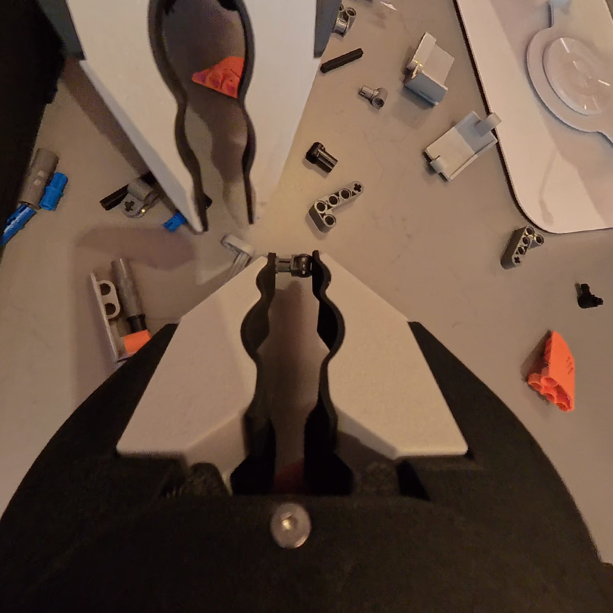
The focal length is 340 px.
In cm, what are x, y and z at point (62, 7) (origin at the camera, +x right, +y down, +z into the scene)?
(-6.3, -7.7, 8.1)

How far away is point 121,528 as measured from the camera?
50 mm

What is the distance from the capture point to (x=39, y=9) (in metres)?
0.127

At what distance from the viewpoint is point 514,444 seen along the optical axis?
0.223 ft

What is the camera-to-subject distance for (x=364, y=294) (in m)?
0.107

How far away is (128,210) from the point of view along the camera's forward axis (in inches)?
5.46

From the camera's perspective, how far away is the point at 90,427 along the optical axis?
0.066 meters

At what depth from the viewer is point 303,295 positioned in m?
0.164

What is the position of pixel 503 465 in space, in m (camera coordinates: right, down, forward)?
(0.035, 0.028, 0.064)

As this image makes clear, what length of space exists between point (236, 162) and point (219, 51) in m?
0.063

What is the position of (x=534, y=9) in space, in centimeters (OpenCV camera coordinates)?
(17.3, -22.7, 25.5)

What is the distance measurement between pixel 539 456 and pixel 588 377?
7.69 inches

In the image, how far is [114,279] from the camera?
5.42 inches

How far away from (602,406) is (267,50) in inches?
10.19

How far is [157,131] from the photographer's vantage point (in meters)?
0.105
